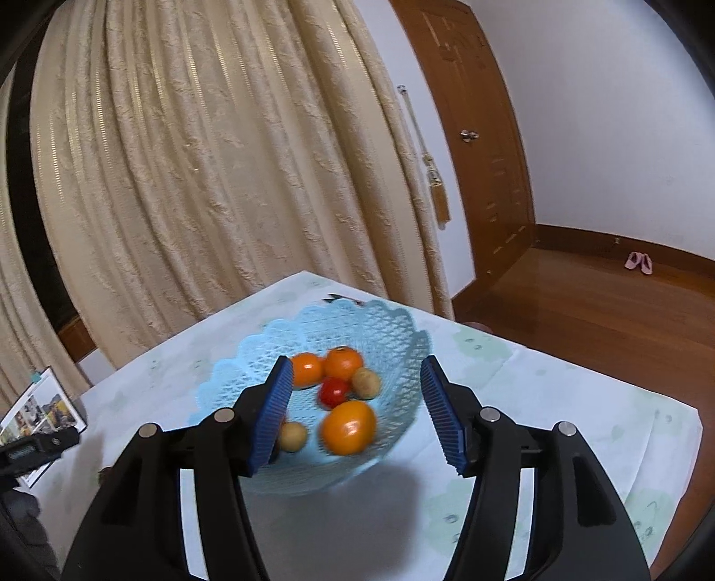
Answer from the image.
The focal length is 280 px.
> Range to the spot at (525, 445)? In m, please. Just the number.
0.062
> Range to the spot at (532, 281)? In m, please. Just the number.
1.517
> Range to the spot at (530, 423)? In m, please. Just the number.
0.148
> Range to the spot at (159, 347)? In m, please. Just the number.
0.440
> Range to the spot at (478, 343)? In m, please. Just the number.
0.239
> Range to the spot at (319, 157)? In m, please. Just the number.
0.747
